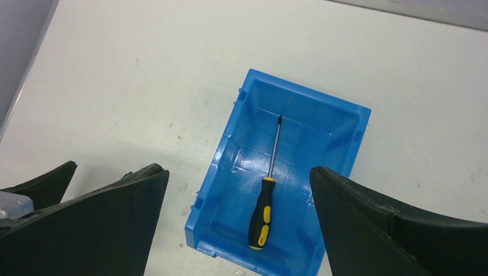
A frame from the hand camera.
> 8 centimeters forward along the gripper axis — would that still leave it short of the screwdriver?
nope
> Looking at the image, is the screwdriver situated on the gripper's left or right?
For the screwdriver, it's right.
